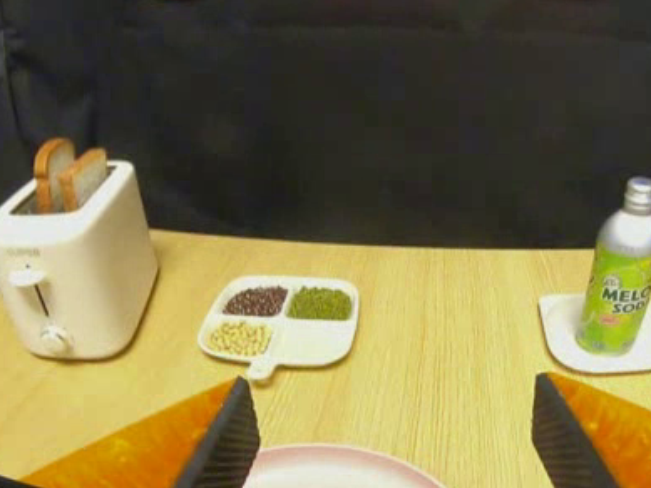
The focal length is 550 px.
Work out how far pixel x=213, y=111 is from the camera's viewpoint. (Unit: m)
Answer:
0.792 m
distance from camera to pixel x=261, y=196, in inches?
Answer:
33.4 in
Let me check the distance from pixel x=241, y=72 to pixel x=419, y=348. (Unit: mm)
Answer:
502 mm
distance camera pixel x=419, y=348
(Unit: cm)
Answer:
52.0 cm
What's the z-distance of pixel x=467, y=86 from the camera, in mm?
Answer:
669 mm
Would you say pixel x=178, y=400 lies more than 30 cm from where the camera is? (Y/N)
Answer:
Y
